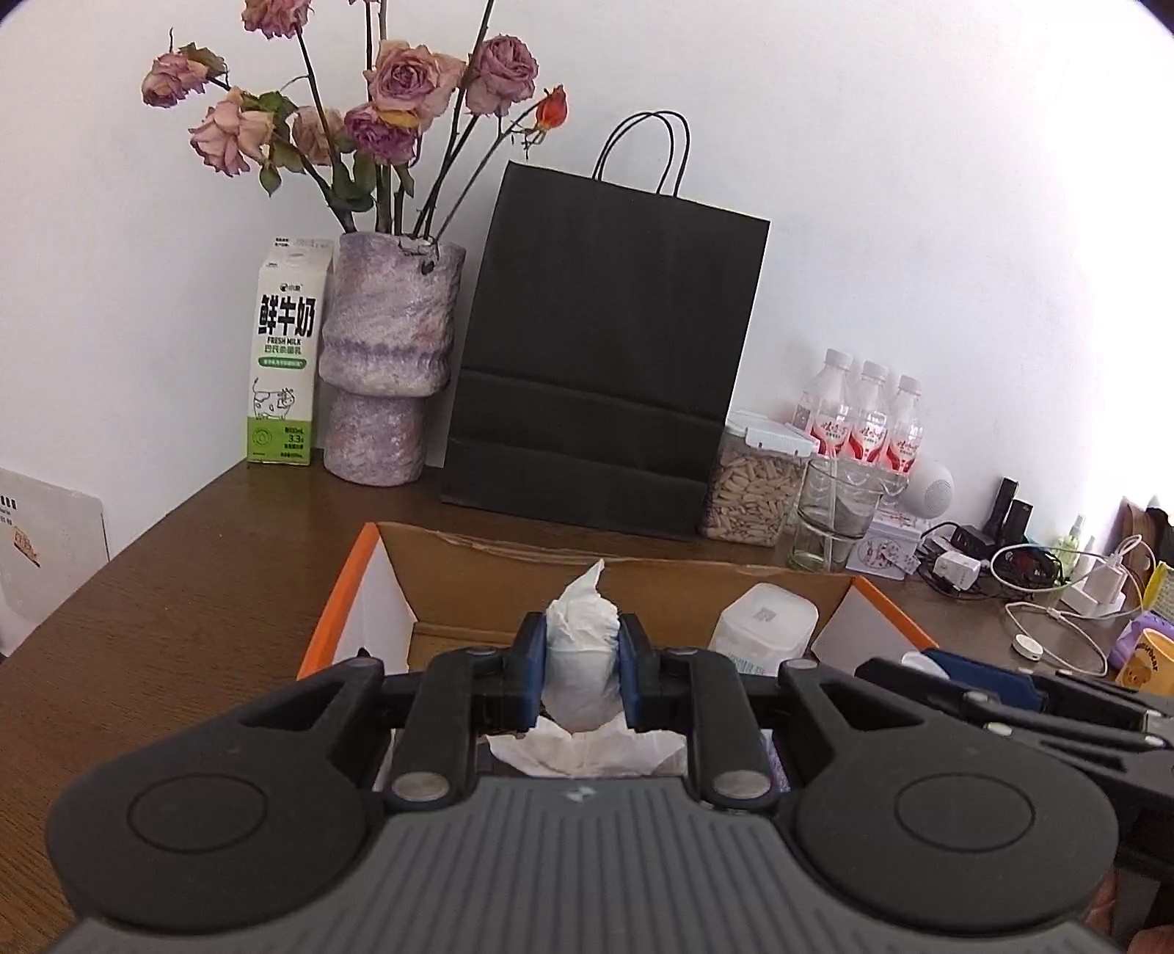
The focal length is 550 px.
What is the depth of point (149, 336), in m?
0.525
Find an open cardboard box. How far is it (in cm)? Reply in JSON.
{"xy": [470, 562], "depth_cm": 30.4}
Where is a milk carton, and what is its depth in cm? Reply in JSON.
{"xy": [285, 353], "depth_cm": 46.8}
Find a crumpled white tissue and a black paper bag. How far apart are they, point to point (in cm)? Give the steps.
Crumpled white tissue: at (584, 654), depth ≈ 12.2 cm
Black paper bag: at (610, 368), depth ≈ 48.7 cm
Gap across the image ≈ 15.1 cm
Depth gap = 48.7 - 12.2 = 36.5 cm
Straight-line distance = √(gap across the image² + depth gap²) = √(15.1² + 36.5²) = 39.5 cm
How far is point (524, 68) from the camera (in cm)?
33.6
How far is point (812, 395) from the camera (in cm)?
58.5
